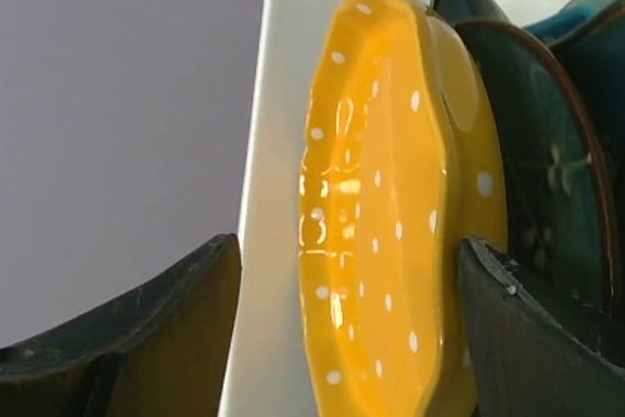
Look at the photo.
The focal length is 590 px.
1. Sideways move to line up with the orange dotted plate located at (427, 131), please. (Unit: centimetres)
Right: 2.3 centimetres.
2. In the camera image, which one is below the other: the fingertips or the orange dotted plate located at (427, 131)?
The fingertips.
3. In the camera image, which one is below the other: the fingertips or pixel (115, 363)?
Pixel (115, 363).
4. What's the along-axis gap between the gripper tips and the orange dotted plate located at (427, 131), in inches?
Approx. 1.3 inches.
